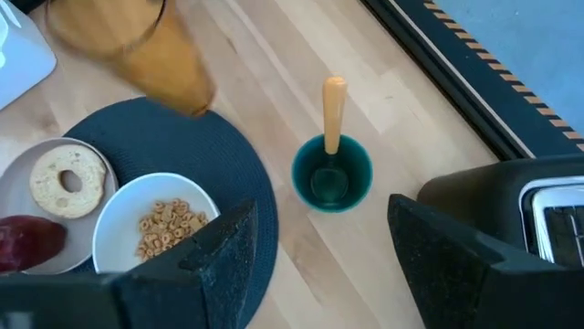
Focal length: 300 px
### How far forward, along the gripper's axis, is the small green cup from the tips of the jaws (cm)?
20.3

### Relative to my gripper, is the spoon on the left or the right?
right

### Estimate the distance between the camera and the spoon. Report lengths in cm.
37.3

### how far is the small green cup off the gripper centerline, left or right (cm)? Positive means right.
+5.6

